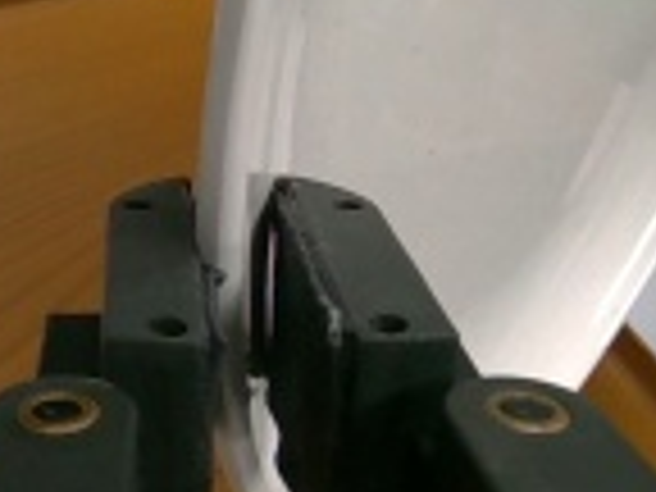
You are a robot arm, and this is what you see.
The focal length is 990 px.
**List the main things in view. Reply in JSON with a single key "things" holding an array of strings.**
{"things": ["black gripper fingers", "white object with a raised rim", "brown wooden surface"]}

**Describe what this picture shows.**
Two dark gripper fingers are positioned around the edge of a white, rimmed object that lies on a brown wood-grained surface.

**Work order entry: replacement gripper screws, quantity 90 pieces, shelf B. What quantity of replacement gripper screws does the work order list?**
90 pieces

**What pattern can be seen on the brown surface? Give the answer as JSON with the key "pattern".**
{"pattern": "wood grain"}

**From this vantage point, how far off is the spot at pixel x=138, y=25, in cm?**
32.7 centimeters

